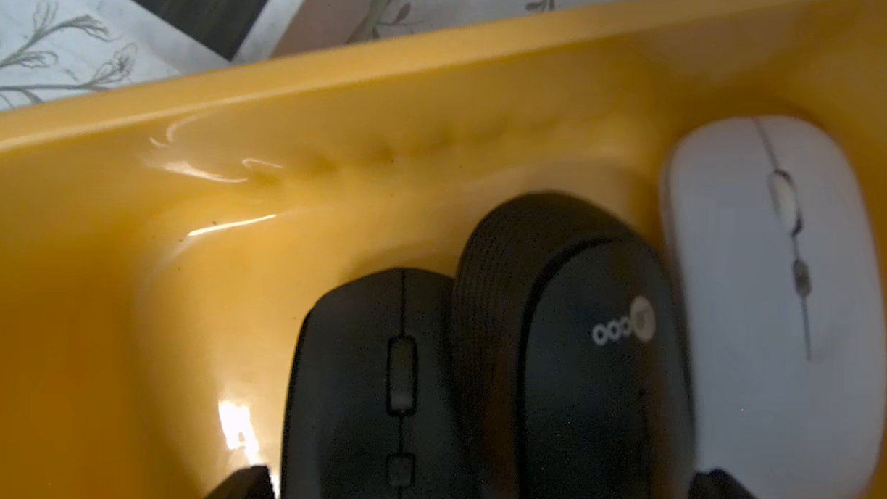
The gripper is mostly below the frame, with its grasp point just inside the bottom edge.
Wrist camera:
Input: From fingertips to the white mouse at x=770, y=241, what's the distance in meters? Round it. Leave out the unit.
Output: 0.09
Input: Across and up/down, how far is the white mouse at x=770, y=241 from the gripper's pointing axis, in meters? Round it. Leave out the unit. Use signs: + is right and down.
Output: 0.07, -0.03
